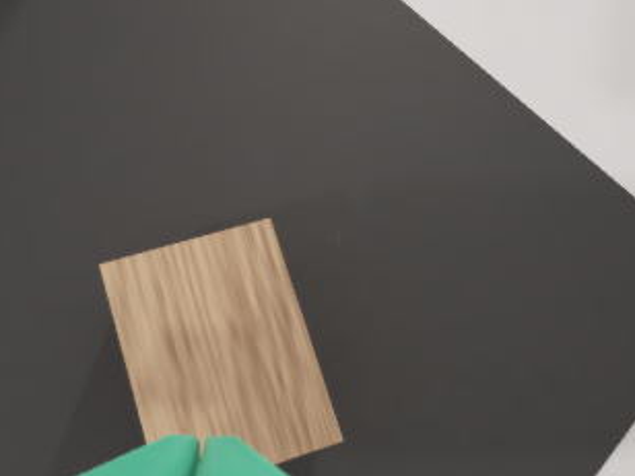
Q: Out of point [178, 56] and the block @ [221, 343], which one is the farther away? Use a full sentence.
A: Of point [178, 56] and the block @ [221, 343], the more remote from the camera is point [178, 56].
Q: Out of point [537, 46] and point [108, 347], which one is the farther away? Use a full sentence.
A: Of point [537, 46] and point [108, 347], the more remote from the camera is point [537, 46].
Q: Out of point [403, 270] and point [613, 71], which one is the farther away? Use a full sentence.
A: Of point [403, 270] and point [613, 71], the more remote from the camera is point [613, 71].
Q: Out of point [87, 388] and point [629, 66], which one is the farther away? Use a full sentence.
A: Of point [87, 388] and point [629, 66], the more remote from the camera is point [629, 66].
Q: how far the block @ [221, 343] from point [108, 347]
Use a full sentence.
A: The block @ [221, 343] and point [108, 347] are 42 millimeters apart.
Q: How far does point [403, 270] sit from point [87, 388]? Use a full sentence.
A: From point [87, 388] to point [403, 270] it is 84 millimeters.
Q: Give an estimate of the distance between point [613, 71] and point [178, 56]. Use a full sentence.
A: In the real scene, point [613, 71] and point [178, 56] are separated by 127 millimeters, point to point.
